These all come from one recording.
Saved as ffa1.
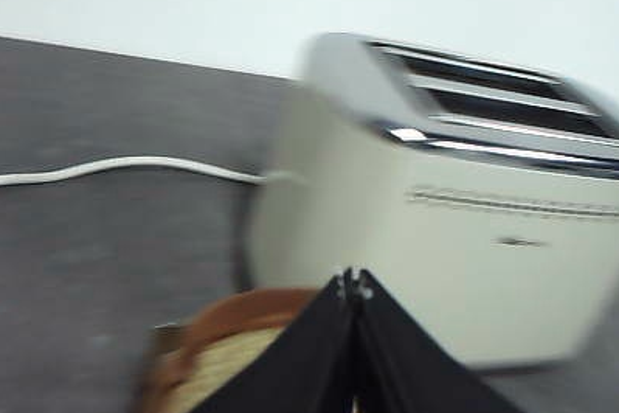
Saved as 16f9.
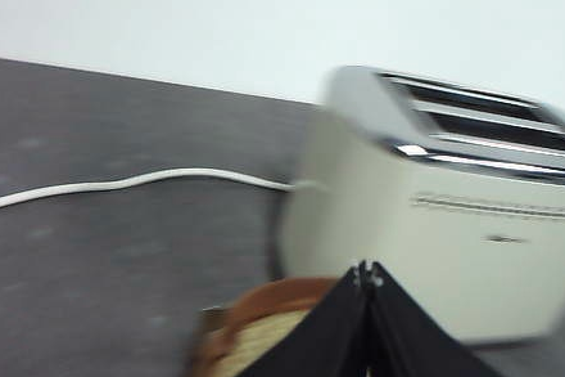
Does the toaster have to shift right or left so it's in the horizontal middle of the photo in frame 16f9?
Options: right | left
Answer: left
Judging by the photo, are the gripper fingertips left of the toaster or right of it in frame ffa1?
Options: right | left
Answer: left
